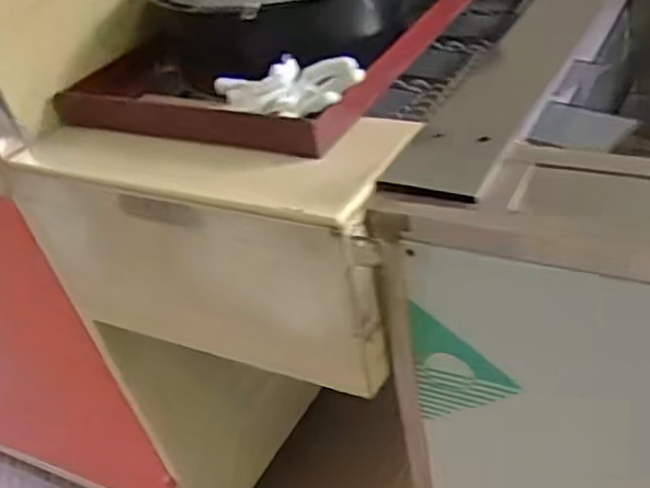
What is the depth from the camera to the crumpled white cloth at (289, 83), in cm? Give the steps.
Edges: (214, 82), (361, 81)
Physical size across the view: about 15.5 cm
Size in pixels = sqrt((361 - 214)^2 + (82 - 81)^2) = 147 px
Focal length: about 660 px
Depth = focal length * physical size / size in pixels = 660 * 15.5 / 147 = 69.6 cm
